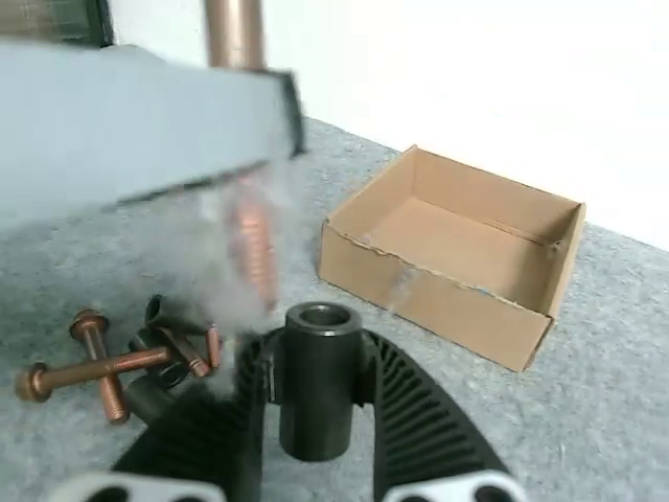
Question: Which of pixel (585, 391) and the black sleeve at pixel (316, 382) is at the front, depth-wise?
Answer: The black sleeve at pixel (316, 382).

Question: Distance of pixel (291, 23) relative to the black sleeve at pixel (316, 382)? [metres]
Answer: 0.499 metres.

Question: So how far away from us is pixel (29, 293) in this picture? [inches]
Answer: 11.6 inches.

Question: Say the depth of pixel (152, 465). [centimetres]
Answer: 7.5 centimetres.

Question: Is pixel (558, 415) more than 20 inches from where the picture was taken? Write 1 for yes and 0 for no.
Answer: 0

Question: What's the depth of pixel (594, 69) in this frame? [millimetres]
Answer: 384 millimetres.

